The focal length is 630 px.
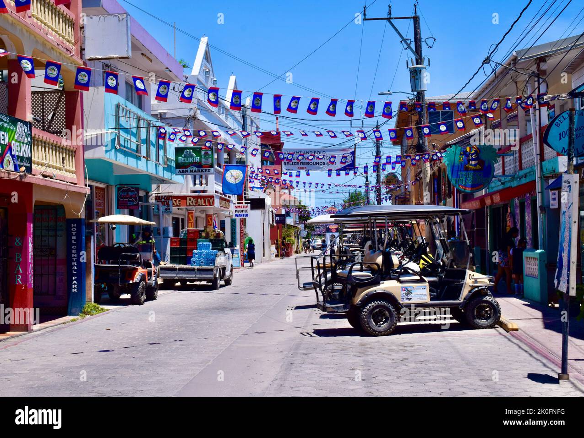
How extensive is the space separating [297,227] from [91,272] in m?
61.7

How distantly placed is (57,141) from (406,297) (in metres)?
8.70

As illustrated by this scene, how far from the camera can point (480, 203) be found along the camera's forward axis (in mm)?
22476

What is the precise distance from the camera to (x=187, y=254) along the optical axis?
22784 millimetres

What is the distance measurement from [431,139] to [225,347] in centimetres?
3567

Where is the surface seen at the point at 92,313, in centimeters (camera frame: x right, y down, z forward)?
(-499, 237, 1567)

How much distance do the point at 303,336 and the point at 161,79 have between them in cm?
1721

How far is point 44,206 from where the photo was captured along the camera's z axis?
610 inches

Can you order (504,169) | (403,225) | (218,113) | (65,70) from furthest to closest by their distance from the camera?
(218,113), (504,169), (403,225), (65,70)

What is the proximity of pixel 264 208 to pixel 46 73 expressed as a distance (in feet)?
104

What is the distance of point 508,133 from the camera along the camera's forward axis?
20.6m

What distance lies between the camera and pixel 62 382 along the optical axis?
314 inches

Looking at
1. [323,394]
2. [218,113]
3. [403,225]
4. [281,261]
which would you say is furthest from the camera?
[281,261]

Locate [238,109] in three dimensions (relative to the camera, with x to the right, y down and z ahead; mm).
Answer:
(-1238, -2534, 14457)

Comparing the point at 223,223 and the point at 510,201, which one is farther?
the point at 223,223

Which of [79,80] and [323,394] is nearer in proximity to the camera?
[323,394]

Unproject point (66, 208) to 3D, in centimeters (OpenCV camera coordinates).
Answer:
(-541, -26, 1502)

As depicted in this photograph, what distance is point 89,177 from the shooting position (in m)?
20.7

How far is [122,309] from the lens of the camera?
55.0 feet

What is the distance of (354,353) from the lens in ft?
31.1

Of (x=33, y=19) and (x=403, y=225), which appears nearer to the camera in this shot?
(x=33, y=19)

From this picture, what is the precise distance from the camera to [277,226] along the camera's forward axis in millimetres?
64308

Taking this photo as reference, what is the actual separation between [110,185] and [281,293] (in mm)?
7495
